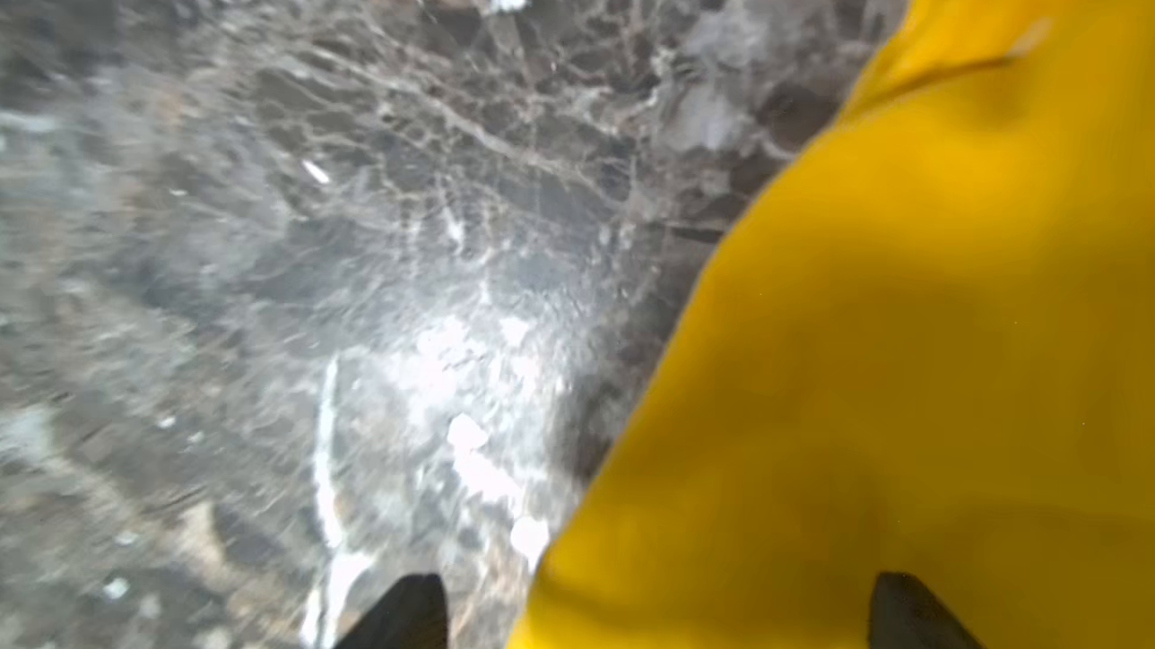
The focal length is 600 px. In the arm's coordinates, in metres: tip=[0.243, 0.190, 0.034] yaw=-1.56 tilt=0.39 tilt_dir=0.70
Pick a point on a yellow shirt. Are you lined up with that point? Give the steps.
Yellow shirt: pixel (1090, 356)
Where the gripper would land: (653, 593)
Error right in the picture ≈ 0.062 m
Error up in the picture ≈ 0.037 m
Picture right, in the arm's axes = (cos(yaw), sin(yaw)) = (cos(-1.56), sin(-1.56)) = (0.011, -1.000)
Picture up, in the arm's axes = (-sin(yaw), cos(yaw)) = (1.000, 0.011)
Move = error right * picture right + error up * picture up = 0.062 * (0.011, -1.000) + 0.037 * (1.000, 0.011) = (0.038, -0.062) m
Goal = tip + move = (0.243, 0.190) + (0.038, -0.062) = (0.281, 0.128) m
Distance to move = sqrt(0.038^2 + (-0.062)^2) = 0.073 m
Lined up (within 0.02 m)? 0.073 >= 0.02, so no
